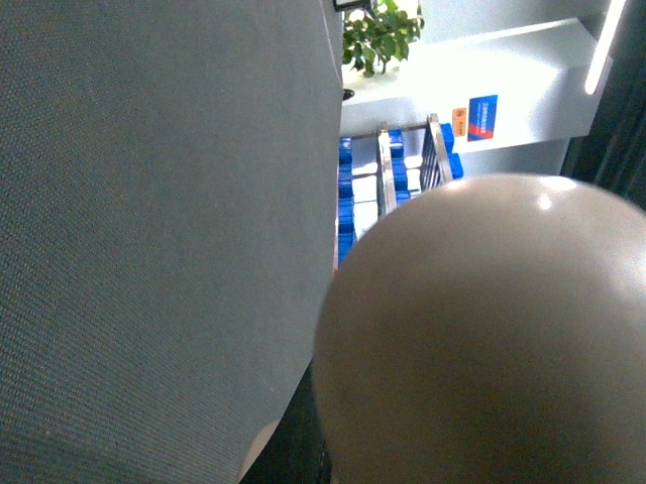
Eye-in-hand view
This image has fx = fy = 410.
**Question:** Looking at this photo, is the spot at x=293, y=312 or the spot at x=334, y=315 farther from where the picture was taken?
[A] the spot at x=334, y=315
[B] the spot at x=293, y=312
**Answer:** B

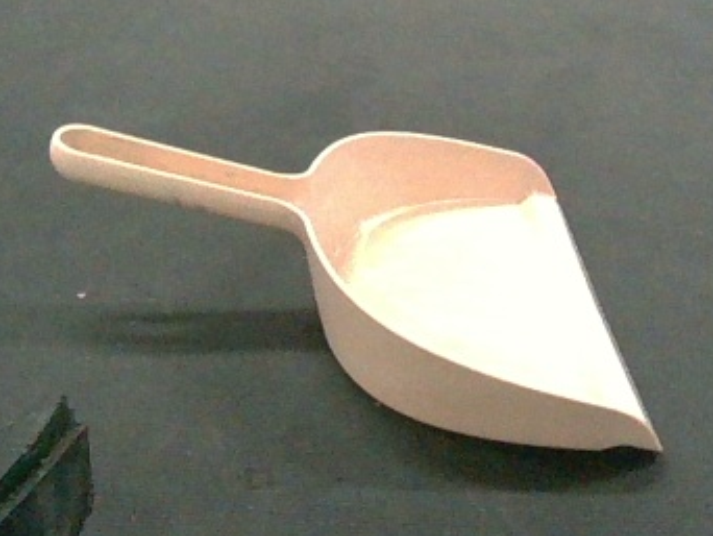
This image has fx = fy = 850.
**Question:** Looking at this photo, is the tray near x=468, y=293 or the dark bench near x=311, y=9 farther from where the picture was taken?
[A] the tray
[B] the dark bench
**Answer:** B

